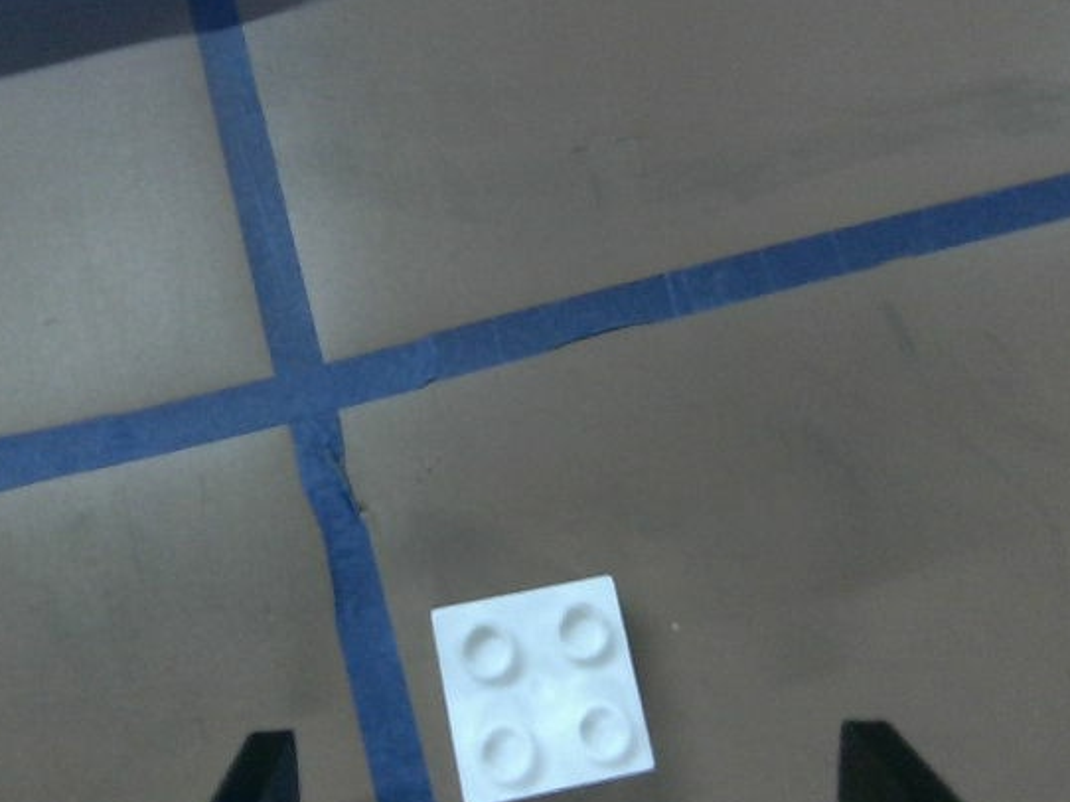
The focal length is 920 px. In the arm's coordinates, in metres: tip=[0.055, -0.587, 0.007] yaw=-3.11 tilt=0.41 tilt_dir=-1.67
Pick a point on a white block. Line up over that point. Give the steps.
White block: pixel (545, 718)
Where the gripper would land: (563, 751)
Offset right in the image ≈ -0.004 m
Offset up in the image ≈ 0.005 m
Image right, in the arm's axes = (cos(yaw), sin(yaw)) = (cos(-3.11), sin(-3.11)) = (-1.000, -0.032)
Image up, in the arm's axes = (-sin(yaw), cos(yaw)) = (0.032, -1.000)
Move = offset right * image right + offset up * image up = -0.004 * (-1.000, -0.032) + 0.005 * (0.032, -1.000) = (0.004, -0.005) m
Target = tip + move = (0.055, -0.587) + (0.004, -0.005) = (0.059, -0.592) m
Distance to move = sqrt(0.004^2 + (-0.005)^2) = 0.006 m
Lined up before the move (within 0.02 m)? 0.006 < 0.02, so yes
